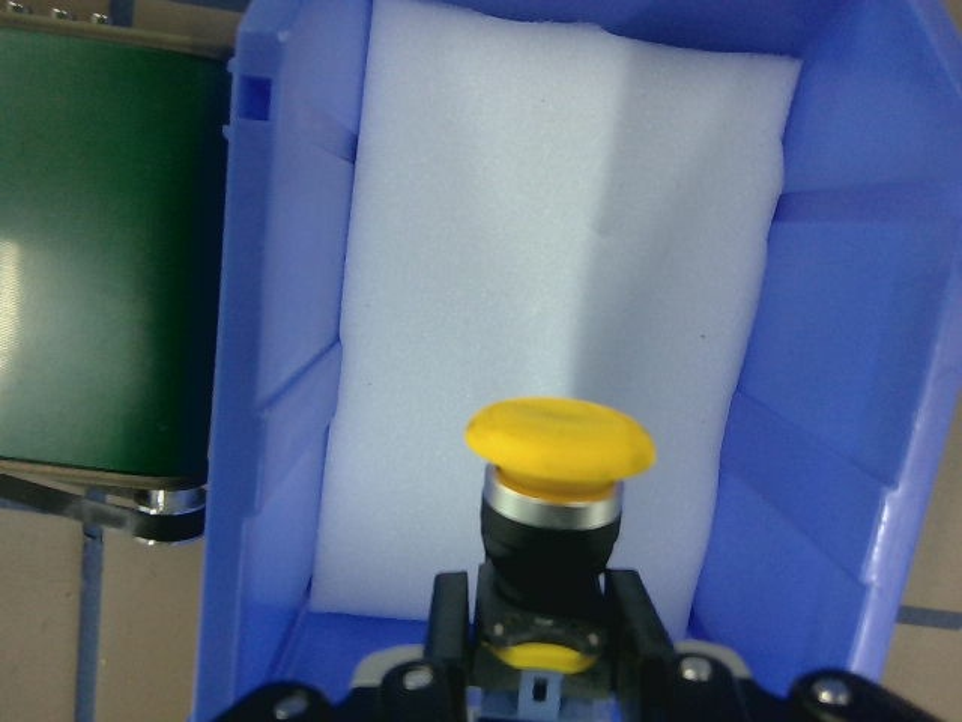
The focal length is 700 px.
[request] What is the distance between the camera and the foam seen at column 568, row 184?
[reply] 27.9cm.
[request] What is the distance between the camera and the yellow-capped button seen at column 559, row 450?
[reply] 14.2cm.
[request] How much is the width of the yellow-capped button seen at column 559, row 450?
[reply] My estimate is 3.9cm.
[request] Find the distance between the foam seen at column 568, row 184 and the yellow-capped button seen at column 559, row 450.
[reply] Somewhere around 16.5cm.
